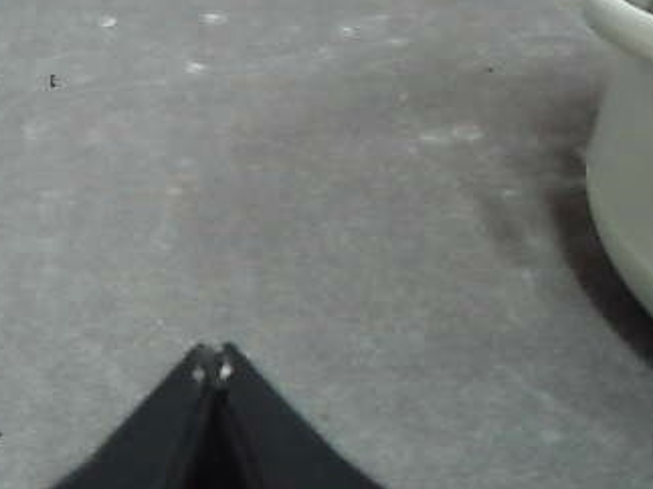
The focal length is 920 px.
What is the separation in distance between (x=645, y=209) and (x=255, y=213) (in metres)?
0.147

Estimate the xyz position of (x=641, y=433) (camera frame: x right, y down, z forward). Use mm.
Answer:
(94, 56, 295)

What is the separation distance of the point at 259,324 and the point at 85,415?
0.229 feet

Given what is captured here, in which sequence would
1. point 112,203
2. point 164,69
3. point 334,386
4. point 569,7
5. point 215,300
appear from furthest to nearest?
point 569,7 → point 164,69 → point 112,203 → point 215,300 → point 334,386

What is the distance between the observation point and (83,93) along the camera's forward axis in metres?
0.451

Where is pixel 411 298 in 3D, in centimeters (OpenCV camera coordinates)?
(3.0, 1.9, 33.9)

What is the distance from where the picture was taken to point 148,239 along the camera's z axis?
35.6cm

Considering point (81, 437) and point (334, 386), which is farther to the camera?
point (334, 386)

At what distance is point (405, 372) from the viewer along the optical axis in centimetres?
30.7

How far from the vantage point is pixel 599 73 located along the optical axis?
0.503 meters

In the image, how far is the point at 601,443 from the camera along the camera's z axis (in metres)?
0.291

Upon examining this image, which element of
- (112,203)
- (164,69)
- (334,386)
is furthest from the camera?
(164,69)

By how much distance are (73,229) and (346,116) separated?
0.156 meters

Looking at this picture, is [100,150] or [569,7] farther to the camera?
[569,7]

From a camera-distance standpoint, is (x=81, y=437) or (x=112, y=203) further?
(x=112, y=203)

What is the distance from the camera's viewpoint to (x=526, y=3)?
58.1cm

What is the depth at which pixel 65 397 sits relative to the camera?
11.23 inches

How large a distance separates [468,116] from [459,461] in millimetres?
221

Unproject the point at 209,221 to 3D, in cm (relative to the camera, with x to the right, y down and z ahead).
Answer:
(-4.7, -0.9, 36.9)

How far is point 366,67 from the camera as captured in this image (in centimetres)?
49.5

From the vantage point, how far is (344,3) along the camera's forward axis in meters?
0.572

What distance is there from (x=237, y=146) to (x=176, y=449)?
0.330 m
